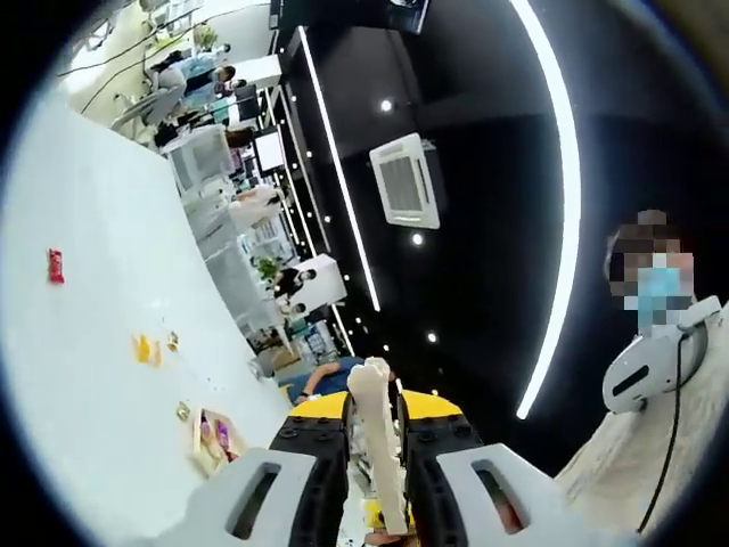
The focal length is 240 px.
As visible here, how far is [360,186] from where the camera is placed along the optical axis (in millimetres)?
3444

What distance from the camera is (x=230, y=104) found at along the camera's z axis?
2.37 metres

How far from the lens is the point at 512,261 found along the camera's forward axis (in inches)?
71.89

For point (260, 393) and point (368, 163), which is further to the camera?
point (368, 163)

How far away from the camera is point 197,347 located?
515 mm

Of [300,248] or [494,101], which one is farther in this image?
[300,248]

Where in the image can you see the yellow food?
[142,349]

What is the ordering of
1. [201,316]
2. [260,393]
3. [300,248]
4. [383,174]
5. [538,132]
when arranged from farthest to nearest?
[300,248] > [383,174] > [538,132] > [260,393] > [201,316]

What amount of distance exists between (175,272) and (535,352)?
8.727 ft

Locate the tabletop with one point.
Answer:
[68, 399]

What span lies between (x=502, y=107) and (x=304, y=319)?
4.12 m

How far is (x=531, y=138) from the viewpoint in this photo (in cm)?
119.6

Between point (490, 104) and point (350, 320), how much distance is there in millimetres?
5579

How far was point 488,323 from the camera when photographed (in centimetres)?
234.6

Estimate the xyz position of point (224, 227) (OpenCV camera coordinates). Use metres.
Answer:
(-1.409, -0.512, 1.991)

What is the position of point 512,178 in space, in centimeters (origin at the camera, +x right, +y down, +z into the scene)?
(107.8, -77.7, 149.4)

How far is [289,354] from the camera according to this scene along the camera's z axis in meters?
3.94

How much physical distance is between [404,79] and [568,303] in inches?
100.55

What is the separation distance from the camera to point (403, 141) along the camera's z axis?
201.7cm

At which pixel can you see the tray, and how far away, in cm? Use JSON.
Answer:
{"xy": [211, 439], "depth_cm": 30.9}
